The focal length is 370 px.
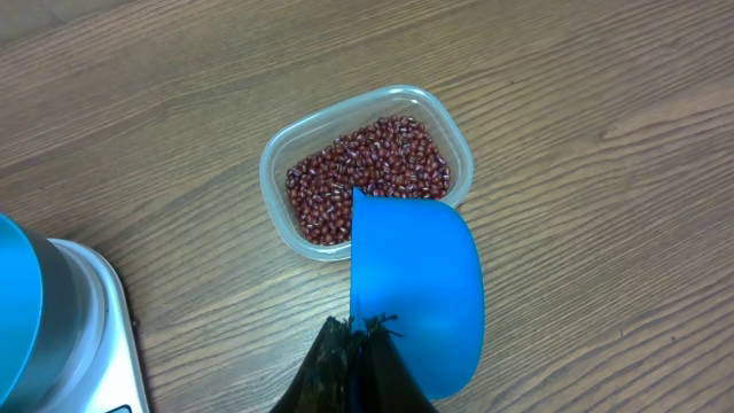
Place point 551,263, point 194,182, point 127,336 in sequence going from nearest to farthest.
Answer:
point 127,336
point 551,263
point 194,182

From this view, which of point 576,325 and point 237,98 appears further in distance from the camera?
point 237,98

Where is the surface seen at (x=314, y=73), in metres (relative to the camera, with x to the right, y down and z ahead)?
(-0.053, -0.140, 0.399)

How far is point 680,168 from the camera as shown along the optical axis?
14.38 inches

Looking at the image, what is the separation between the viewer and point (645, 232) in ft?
1.13

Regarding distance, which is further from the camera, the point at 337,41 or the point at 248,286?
the point at 337,41

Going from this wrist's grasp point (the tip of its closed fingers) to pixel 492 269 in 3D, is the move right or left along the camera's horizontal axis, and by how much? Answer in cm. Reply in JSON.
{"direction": "right", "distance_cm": 11.6}

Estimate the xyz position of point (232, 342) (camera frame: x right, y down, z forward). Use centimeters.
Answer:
(-11.2, 11.7, 31.5)

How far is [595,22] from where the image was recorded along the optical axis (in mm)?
423

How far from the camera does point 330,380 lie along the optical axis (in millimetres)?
63

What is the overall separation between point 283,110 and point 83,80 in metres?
0.22

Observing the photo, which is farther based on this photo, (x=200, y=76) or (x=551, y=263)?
(x=200, y=76)

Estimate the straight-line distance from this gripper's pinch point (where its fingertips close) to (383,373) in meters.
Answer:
0.03

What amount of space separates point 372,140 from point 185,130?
199 mm

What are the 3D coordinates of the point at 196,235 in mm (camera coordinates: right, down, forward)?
(-155, 29, 344)

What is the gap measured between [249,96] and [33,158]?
22.1cm

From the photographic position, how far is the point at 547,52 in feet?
1.34

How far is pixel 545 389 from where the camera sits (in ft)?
0.99

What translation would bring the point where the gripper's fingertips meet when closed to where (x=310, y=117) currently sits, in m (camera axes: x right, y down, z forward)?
(-0.043, -0.105, 0.205)

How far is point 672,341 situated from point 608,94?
0.808ft

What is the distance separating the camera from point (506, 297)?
1.070 ft

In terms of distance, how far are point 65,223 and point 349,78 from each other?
1.017 feet

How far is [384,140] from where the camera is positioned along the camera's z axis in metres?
0.32

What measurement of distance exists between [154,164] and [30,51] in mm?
212

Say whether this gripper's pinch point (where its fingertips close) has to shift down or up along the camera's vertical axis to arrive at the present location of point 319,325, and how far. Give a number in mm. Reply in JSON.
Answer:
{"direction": "down", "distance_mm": 69}

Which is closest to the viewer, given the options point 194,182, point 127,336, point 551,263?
point 127,336

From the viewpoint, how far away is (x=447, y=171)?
1.017 ft
